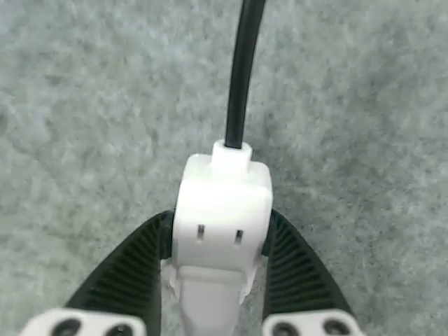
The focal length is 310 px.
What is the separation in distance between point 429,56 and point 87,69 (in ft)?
0.474

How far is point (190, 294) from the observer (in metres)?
0.114

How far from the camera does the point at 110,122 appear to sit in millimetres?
122

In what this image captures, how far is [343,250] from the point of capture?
14.1cm

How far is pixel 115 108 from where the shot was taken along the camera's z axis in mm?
122

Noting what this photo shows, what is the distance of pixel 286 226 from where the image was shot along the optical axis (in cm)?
11.6

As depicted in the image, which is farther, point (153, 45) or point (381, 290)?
point (381, 290)

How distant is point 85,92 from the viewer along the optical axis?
0.120 m

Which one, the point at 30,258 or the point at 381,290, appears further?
the point at 381,290

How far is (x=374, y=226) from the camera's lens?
0.468 ft

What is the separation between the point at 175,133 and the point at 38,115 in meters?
0.050

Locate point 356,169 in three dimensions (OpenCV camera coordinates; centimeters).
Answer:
(5.6, 0.1, 14.0)

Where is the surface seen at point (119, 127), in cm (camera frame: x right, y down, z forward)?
(-4.3, -1.6, 12.3)

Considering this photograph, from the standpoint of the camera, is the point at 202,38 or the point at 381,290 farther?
the point at 381,290

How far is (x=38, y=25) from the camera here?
11.7 centimetres

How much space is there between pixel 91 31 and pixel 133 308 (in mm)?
100
